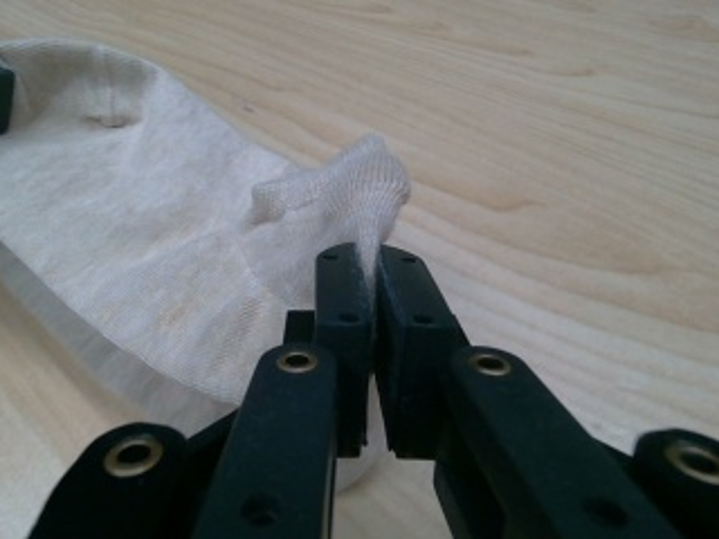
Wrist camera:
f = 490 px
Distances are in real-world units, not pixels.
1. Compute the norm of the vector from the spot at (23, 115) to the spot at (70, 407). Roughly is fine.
My estimate is 0.10 m.
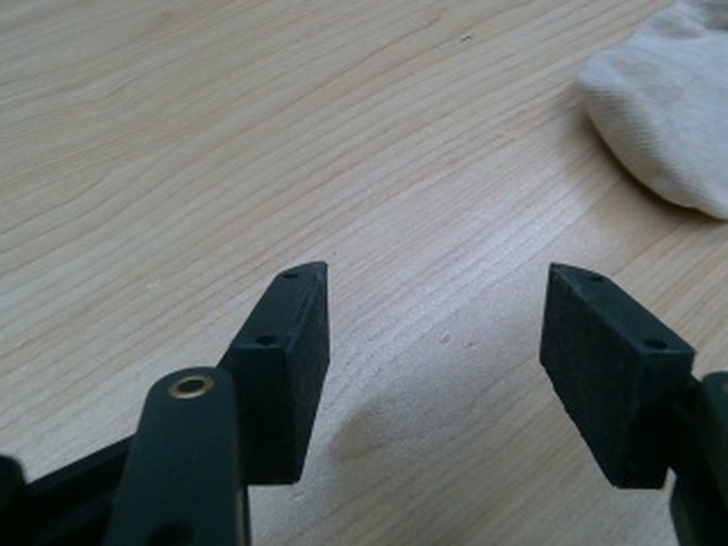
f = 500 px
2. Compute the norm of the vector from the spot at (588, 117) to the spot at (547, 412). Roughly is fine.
My estimate is 0.12 m.
